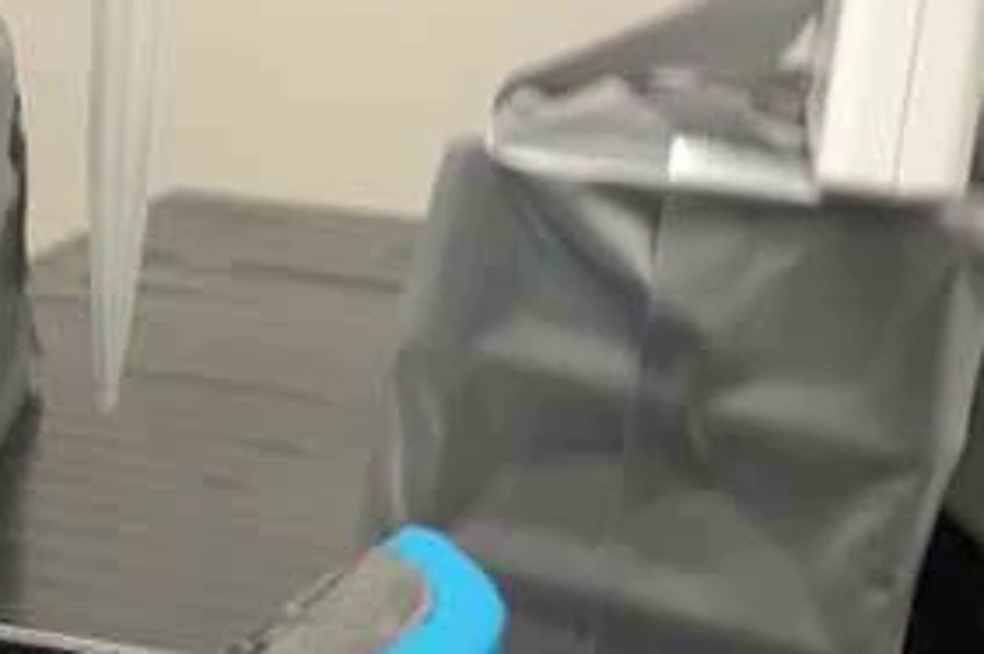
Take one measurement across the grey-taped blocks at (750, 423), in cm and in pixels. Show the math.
True span ≈ 8.4 cm
Endpoints: (403, 335), (947, 473)
Span in pixels = sqrt((947 - 403)^2 + (473 - 335)^2) = 561 px
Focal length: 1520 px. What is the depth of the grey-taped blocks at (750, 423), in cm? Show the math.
Distance from the camera = focal length * true span / span in pixels = 1520 * 8.4 / 561 = 22.8 cm
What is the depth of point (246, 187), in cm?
95.9
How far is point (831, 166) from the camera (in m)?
0.213
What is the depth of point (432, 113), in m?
0.919
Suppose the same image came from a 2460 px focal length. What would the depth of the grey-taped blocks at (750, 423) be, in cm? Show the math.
Distance from the camera = focal length * true span / span in pixels = 2460 * 8.4 / 561 = 36.8 cm
